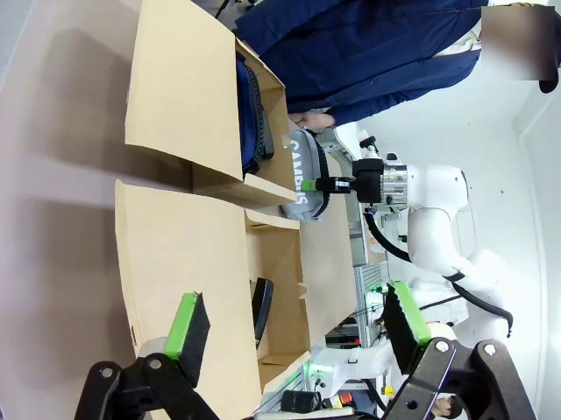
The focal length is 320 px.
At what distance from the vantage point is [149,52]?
0.855 feet

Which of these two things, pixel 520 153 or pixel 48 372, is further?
pixel 520 153

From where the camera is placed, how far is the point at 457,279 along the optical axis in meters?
0.561

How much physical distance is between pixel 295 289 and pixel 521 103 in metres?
3.583

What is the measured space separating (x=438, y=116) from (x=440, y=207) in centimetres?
302.9

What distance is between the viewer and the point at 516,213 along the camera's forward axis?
2.889 metres

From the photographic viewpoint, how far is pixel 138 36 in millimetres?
246

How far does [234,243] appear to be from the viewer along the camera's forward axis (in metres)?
0.353

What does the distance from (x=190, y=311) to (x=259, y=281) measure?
38.9 cm

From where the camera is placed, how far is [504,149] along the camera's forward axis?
3.000m

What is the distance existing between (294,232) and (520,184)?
359.9 cm

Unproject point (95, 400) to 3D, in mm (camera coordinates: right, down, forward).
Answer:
(-54, 54, 70)

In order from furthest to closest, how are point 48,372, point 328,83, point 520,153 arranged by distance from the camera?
1. point 520,153
2. point 328,83
3. point 48,372

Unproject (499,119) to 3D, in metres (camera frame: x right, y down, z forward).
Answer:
(2.514, -1.097, 2.936)

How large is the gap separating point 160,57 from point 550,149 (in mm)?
3666

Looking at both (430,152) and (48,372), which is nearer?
(48,372)

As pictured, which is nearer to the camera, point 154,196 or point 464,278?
point 154,196

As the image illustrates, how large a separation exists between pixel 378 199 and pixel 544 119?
3.296m

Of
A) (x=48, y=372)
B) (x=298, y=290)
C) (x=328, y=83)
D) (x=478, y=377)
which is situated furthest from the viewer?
(x=328, y=83)

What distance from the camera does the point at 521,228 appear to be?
2848mm

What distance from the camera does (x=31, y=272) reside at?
211mm

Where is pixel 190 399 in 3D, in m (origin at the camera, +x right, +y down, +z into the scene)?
(-0.025, 0.051, 0.075)

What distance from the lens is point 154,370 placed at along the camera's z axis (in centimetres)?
8.6
